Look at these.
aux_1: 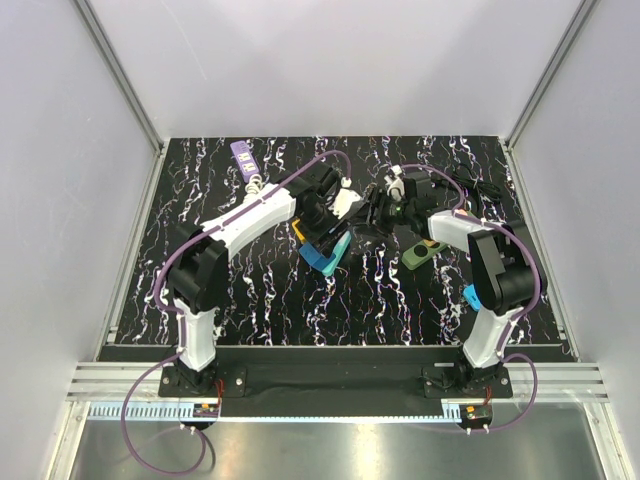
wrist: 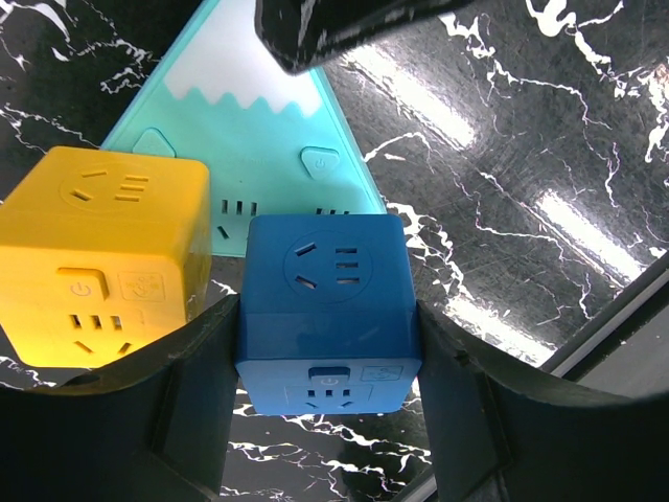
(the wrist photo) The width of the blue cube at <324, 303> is 5.6 cm.
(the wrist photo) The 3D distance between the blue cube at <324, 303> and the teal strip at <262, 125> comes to 7.5 cm.
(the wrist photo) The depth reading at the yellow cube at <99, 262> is 11.8 cm.
